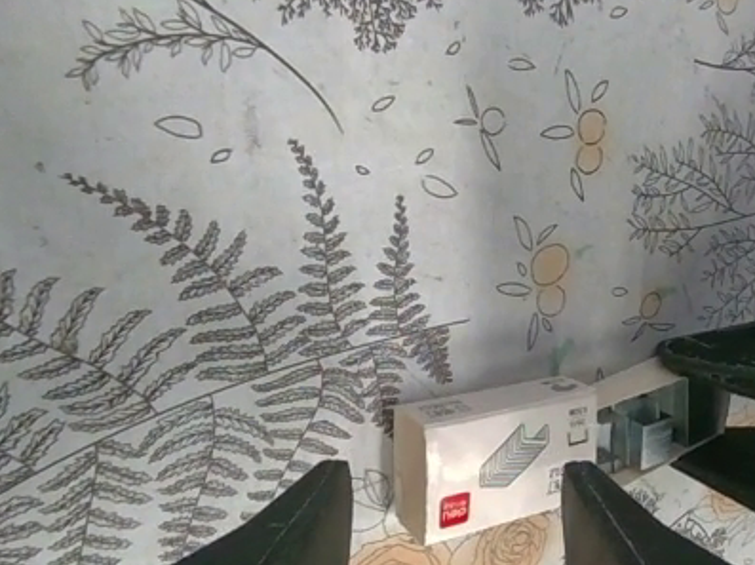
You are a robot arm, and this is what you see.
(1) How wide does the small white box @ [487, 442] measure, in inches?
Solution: About 1.3 in, judging by the image.
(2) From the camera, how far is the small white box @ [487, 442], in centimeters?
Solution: 19.9 cm.
